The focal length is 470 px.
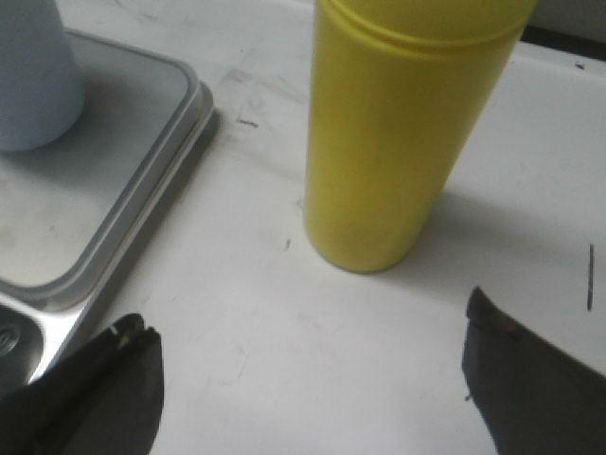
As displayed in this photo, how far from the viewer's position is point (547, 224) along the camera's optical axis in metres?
0.263

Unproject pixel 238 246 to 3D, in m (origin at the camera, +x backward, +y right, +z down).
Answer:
(-0.252, -0.034, 0.016)

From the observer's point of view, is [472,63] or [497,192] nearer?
[472,63]

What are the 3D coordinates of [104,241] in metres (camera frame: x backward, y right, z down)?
(-0.214, -0.089, 0.011)

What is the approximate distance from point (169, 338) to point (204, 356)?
0.020 metres

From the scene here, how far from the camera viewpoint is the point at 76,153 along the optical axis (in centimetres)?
23.5

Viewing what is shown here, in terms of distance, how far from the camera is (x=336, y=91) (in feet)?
0.494

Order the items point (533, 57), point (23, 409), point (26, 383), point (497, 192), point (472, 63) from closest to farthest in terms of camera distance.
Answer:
1. point (23, 409)
2. point (472, 63)
3. point (26, 383)
4. point (497, 192)
5. point (533, 57)

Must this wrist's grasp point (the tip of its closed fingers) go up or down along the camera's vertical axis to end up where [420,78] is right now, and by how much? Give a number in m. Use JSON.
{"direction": "up", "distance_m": 0.070}

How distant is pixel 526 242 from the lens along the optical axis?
25.7cm

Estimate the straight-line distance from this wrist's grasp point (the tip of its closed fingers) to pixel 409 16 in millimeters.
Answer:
86

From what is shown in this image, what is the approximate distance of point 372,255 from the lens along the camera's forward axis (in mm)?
228

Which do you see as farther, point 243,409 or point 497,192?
point 497,192

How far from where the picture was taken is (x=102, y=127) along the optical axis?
24.4cm

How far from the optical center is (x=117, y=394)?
94 millimetres

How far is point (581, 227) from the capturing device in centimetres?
26.2

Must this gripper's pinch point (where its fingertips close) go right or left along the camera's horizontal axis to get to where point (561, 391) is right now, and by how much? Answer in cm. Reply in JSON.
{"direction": "right", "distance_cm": 3.9}

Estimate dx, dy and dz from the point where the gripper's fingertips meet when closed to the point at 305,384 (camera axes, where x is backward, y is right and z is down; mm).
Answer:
(-100, -1, 46)

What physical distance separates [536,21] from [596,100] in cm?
7.2

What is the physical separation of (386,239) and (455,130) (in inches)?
2.85

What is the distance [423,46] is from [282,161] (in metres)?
0.165

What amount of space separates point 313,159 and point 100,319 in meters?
0.132

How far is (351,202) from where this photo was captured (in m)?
0.193

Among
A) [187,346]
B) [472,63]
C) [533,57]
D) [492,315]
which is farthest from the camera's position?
[533,57]

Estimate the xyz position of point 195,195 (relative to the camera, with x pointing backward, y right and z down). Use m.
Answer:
(-0.268, -0.060, -0.012)

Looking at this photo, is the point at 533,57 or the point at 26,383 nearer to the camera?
the point at 26,383

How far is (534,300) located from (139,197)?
8.09 inches
